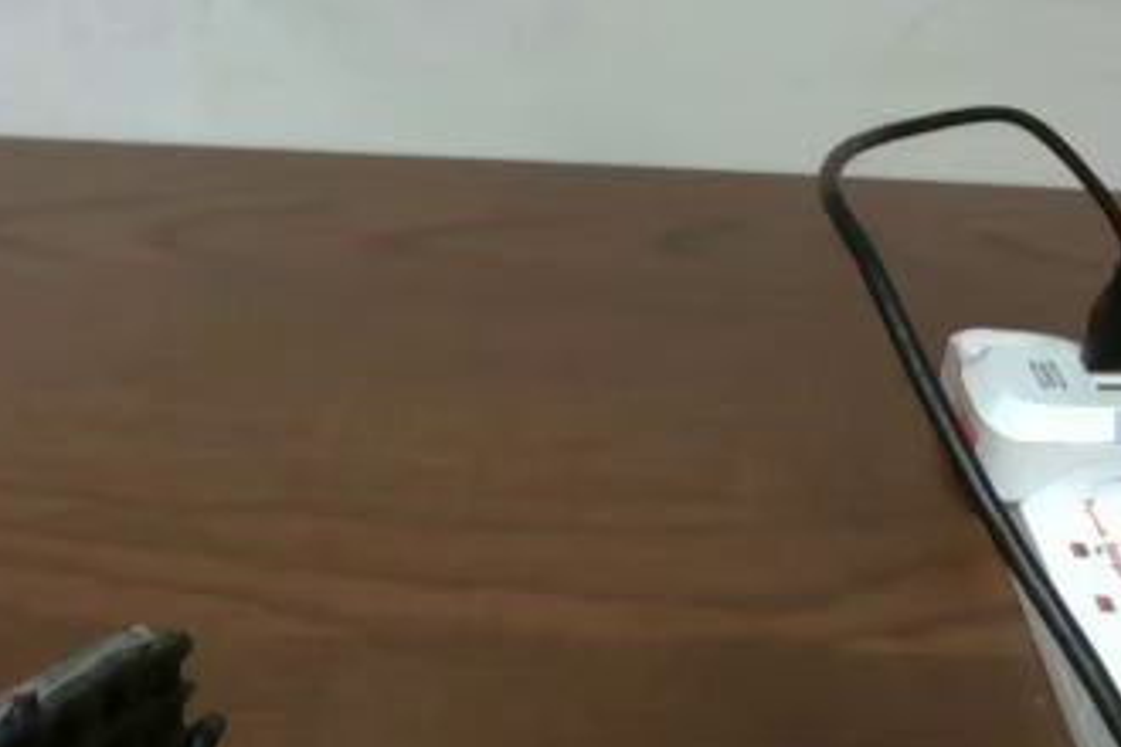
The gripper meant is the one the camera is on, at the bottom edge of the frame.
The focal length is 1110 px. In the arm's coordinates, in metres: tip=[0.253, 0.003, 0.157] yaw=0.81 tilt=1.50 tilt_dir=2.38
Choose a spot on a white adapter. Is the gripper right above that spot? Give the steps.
White adapter: at (1078, 432)
Going straight down, the gripper lands: below the picture
Offset right in the picture ~ 0.119 m
Offset up in the picture ~ 0.222 m
Picture right, in the arm's axes = (cos(yaw), sin(yaw)) = (cos(0.81), sin(0.81)) = (0.689, 0.724)
Picture up, in the arm's axes = (-sin(yaw), cos(yaw)) = (-0.724, 0.689)
Move = offset right * picture right + offset up * picture up = 0.119 * (0.689, 0.724) + 0.222 * (-0.724, 0.689) = (-0.079, 0.239) m
Target = tip + move = (0.253, 0.003) + (-0.079, 0.239) = (0.174, 0.242) m
Distance to move = sqrt((-0.079)**2 + 0.239**2) = 0.252 m
Lined up (within 0.02 m)? 0.252 >= 0.02, so no
